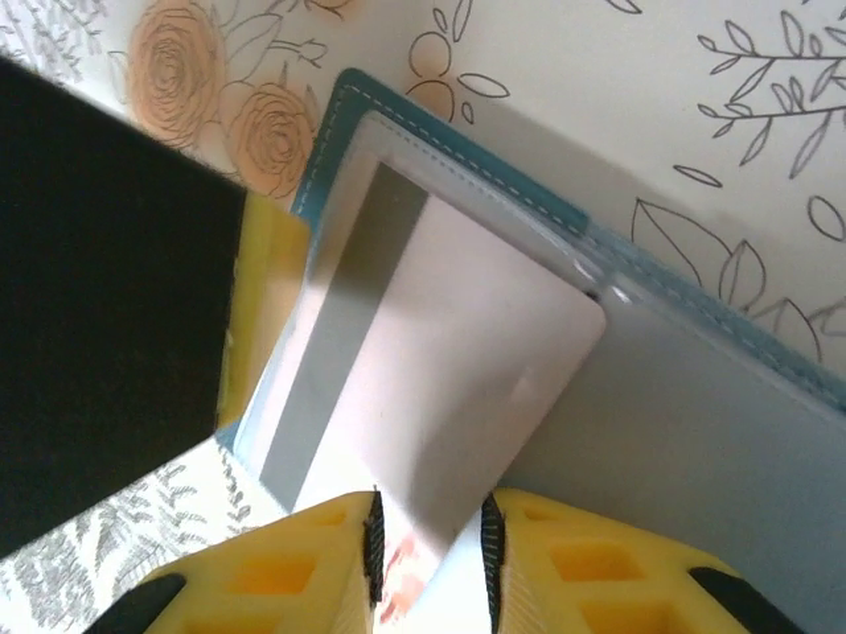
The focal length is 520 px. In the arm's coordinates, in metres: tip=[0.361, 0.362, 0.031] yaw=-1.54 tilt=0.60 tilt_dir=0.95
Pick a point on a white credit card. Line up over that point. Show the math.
White credit card: at (436, 357)
Spot straight below the gripper: (445, 502)
Offset right in the picture ≈ -0.001 m
Offset up in the picture ≈ 0.028 m
Picture right, in the arm's axes = (cos(yaw), sin(yaw)) = (cos(-1.54), sin(-1.54)) = (0.031, -1.000)
Picture up, in the arm's axes = (-sin(yaw), cos(yaw)) = (1.000, 0.031)
Move = offset right · picture right + offset up · picture up = -0.001 · (0.031, -1.000) + 0.028 · (1.000, 0.031) = (0.028, 0.002) m
Target = tip + move = (0.361, 0.362) + (0.028, 0.002) = (0.389, 0.364) m
Length of the move = √(0.028² + 0.002²) = 0.028 m
Lined up already (within 0.02 m)? 0.028 ≥ 0.02, so no
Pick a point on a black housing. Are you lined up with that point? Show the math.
Black housing: at (106, 291)
Spot straight below the gripper: (445, 502)
Offset right in the picture ≈ -0.014 m
Offset up in the picture ≈ 0.042 m
Picture right, in the arm's axes = (cos(yaw), sin(yaw)) = (cos(-1.54), sin(-1.54)) = (0.031, -1.000)
Picture up, in the arm's axes = (-sin(yaw), cos(yaw)) = (1.000, 0.031)
Move = offset right · picture right + offset up · picture up = -0.014 · (0.031, -1.000) + 0.042 · (1.000, 0.031) = (0.042, 0.015) m
Target = tip + move = (0.361, 0.362) + (0.042, 0.015) = (0.403, 0.377) m
Length of the move = √(0.042² + 0.015²) = 0.045 m
Lined up (within 0.02 m)? 0.045 ≥ 0.02, so no
